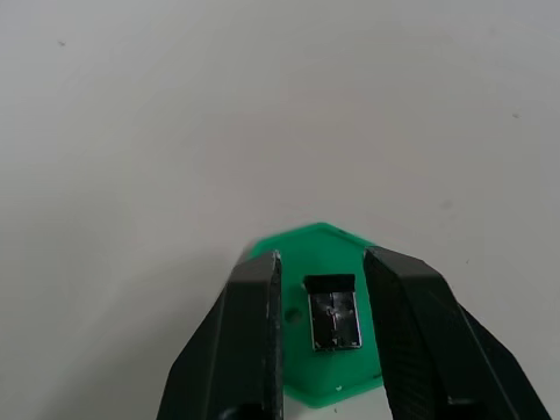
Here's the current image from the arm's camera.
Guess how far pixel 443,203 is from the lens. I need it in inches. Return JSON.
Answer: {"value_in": 5.5}
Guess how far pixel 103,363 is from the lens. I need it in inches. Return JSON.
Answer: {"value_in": 4.6}
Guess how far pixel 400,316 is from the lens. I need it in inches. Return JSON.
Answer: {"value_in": 2.9}
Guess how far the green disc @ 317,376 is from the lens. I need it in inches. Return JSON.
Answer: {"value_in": 4.2}
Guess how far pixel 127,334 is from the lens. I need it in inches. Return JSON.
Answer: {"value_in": 4.7}
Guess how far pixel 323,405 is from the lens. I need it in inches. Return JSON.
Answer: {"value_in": 4.1}
